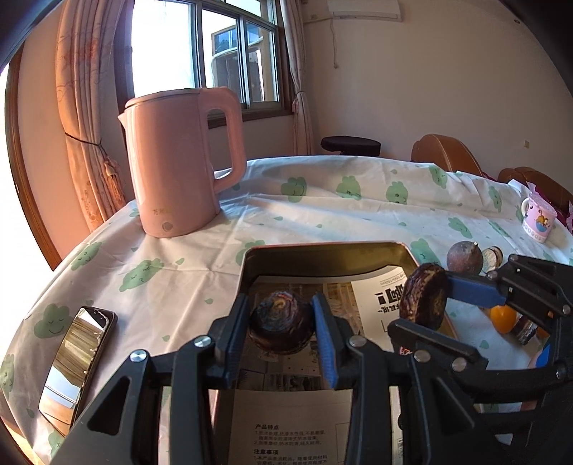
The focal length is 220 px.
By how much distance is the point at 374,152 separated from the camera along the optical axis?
1805mm

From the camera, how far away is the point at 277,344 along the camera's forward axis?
103 millimetres

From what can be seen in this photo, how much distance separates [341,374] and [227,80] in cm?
185.2

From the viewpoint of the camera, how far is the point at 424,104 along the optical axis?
1.592 meters

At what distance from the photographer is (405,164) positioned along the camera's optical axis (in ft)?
1.207

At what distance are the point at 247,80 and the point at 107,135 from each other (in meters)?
1.270

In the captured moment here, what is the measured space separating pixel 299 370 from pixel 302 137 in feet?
7.687

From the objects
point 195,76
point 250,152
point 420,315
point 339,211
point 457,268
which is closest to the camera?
point 420,315

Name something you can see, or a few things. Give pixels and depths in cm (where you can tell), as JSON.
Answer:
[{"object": "open gold tin", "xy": [322, 252], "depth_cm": 19.7}, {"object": "phone", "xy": [77, 361]}, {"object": "pink mug", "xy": [539, 218]}, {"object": "round brown fruit", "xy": [465, 258], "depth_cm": 17.4}, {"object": "dark wrinkled round fruit", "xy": [281, 327], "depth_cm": 10.5}, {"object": "pink kettle", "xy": [179, 161], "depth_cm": 26.4}]

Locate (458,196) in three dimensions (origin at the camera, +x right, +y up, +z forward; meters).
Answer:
(0.358, 0.097, 0.324)

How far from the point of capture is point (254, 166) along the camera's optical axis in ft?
1.296

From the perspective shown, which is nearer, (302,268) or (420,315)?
(420,315)

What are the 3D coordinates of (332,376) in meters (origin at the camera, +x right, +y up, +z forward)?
(0.019, -0.049, 0.069)

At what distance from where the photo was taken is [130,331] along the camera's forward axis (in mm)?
168

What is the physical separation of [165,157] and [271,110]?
1831mm

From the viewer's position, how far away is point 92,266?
223 millimetres

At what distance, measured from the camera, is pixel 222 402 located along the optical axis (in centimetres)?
11.0

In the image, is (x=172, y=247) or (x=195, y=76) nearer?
(x=172, y=247)
